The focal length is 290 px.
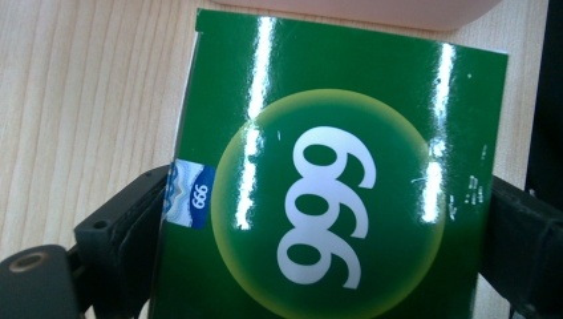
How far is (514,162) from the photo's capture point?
0.140 metres

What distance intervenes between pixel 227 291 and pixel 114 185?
0.392 feet

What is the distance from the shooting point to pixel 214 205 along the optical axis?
0.201ft

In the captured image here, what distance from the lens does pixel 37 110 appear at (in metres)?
0.154

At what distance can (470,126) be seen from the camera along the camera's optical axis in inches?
2.39

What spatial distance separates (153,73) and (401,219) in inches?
5.62

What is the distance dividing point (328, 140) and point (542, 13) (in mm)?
159

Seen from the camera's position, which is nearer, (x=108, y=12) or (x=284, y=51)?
(x=284, y=51)

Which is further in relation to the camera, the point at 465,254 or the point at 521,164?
the point at 521,164

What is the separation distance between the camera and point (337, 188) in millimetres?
61

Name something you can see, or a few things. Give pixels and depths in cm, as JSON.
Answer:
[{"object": "green box", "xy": [332, 200], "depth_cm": 6.0}]

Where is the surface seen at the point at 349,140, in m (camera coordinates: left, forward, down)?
(-0.014, 0.061, -0.004)

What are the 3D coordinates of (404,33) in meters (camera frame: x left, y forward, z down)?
(-0.062, 0.145, -0.064)

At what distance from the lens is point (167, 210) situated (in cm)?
6.2

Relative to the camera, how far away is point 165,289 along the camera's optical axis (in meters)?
0.062

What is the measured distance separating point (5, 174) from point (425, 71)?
20.4cm

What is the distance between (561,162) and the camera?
13.9cm
